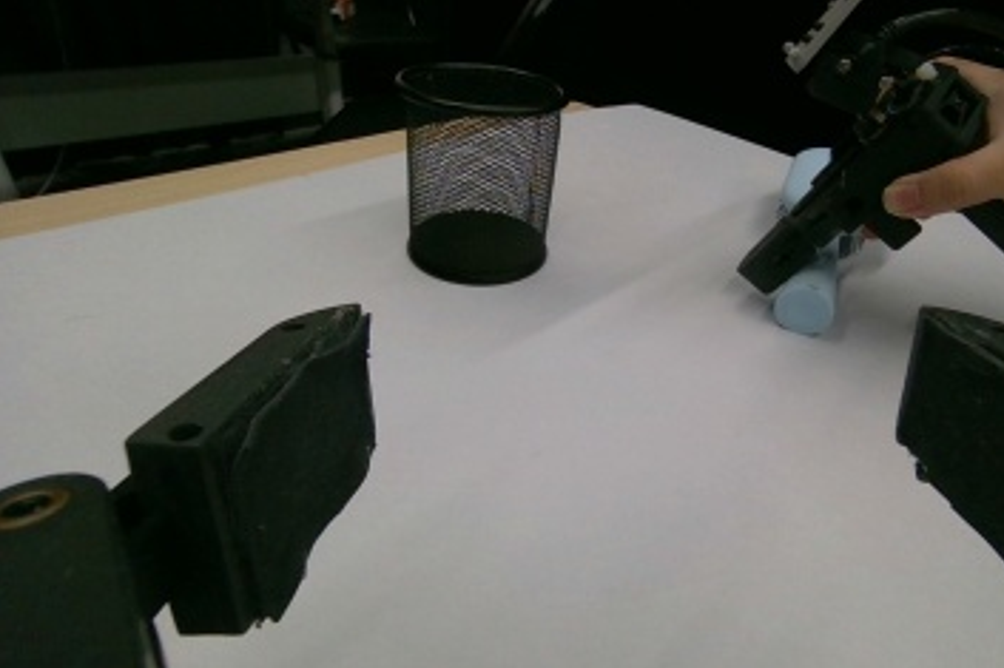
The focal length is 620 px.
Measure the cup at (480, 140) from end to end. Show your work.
Actual size ≈ 12.8 cm
Opposite edges: (480, 63), (480, 282)
Size in pixels = 282 − 63 = 219 px
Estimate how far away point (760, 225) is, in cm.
46.3
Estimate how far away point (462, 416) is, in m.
0.261
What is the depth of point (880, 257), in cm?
44.7
